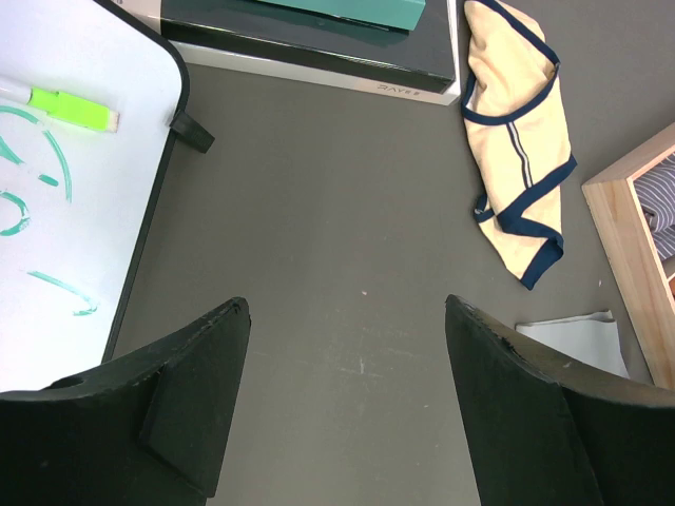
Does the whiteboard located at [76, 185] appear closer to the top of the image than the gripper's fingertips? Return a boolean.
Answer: True.
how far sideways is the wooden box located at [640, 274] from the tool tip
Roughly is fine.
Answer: Right 303 mm.
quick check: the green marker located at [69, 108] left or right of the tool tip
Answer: Left.
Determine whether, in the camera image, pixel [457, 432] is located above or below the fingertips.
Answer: Below.
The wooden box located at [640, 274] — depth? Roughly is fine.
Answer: 418 mm.
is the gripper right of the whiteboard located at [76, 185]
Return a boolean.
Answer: True
